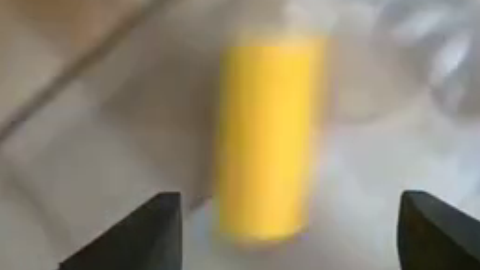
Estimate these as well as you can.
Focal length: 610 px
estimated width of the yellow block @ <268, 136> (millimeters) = 37
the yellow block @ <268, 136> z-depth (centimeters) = 20.5
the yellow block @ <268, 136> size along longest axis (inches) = 3.0
